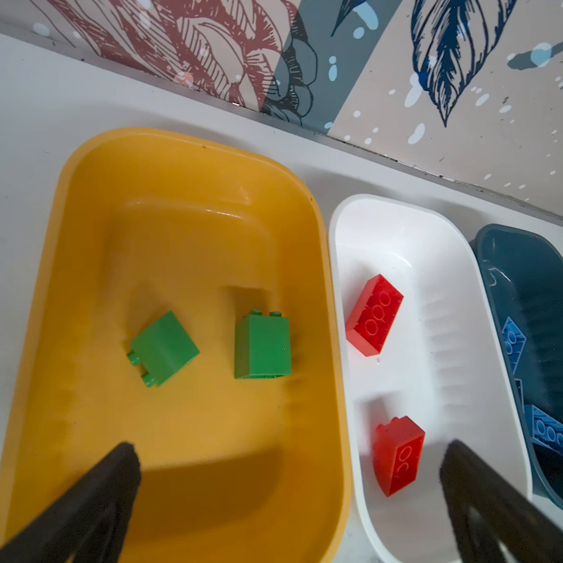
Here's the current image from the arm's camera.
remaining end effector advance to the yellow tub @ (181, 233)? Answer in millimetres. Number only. 177
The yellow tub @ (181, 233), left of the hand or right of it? left
